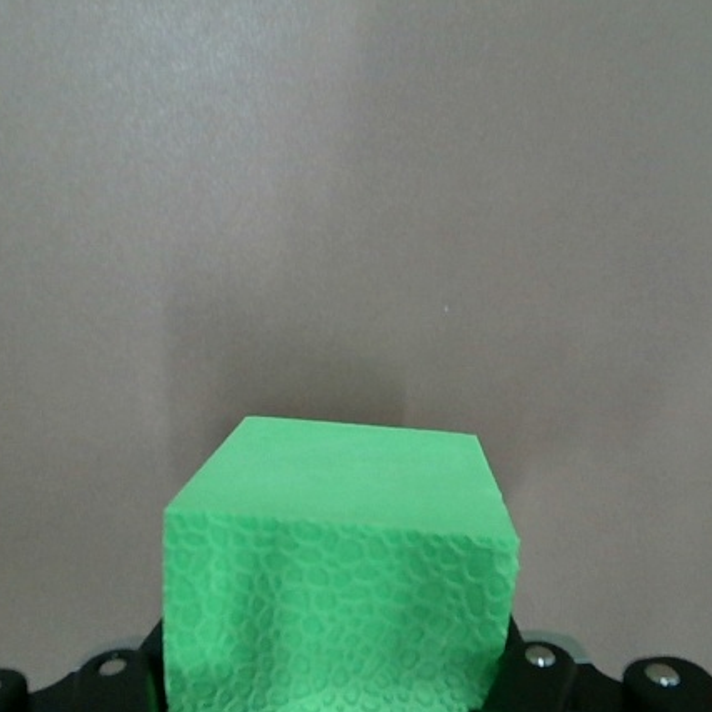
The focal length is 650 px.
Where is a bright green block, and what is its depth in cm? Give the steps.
Pixel: (342, 556)
Edges: (164, 586), (512, 586)
Apparent size = 512 - 164 = 348 px
True size ≈ 5.5 cm
Depth = focal length * true size / apparent size = 650 * 5.5 / 348 = 10.3 cm
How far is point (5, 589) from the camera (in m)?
0.175
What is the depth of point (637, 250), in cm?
17.7
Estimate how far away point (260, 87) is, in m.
0.163
